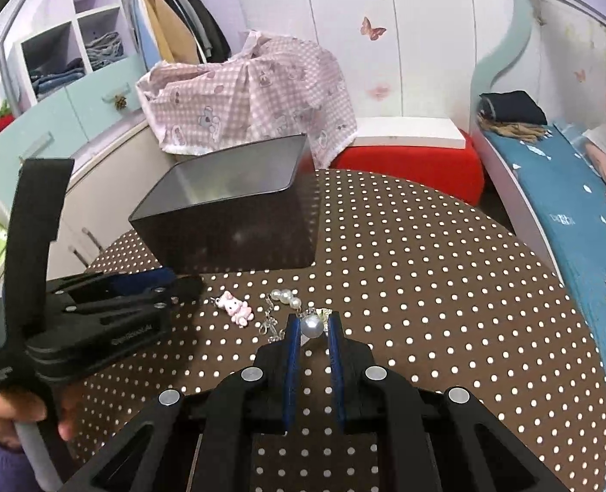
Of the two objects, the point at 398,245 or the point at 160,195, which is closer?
the point at 398,245

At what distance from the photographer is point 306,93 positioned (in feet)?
2.783

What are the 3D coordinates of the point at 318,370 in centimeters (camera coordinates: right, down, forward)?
(0.9, 7.1, 14.0)

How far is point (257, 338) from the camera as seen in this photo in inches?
6.46

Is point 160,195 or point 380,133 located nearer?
point 160,195

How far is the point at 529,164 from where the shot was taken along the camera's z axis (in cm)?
69.6

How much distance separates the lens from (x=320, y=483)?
9.3cm

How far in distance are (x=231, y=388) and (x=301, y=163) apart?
0.152 metres

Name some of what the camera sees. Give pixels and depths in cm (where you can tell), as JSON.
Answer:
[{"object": "blue bed", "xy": [596, 232]}, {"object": "tin", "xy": [230, 227], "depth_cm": 17.7}, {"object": "round table", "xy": [446, 318], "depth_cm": 14.3}, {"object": "pink charm", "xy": [236, 308], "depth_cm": 17.0}]

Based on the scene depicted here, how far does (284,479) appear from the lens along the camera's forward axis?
3.80 inches

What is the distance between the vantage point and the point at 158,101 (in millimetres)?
727

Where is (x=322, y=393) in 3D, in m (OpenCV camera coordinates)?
(0.010, 0.080, 0.130)

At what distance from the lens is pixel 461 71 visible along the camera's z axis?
950 mm

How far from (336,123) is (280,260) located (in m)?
1.055

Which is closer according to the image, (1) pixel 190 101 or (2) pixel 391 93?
(1) pixel 190 101

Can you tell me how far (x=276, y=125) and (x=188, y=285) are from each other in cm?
64.1

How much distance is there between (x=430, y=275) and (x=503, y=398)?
9.7cm

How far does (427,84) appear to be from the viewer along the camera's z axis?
1076 millimetres
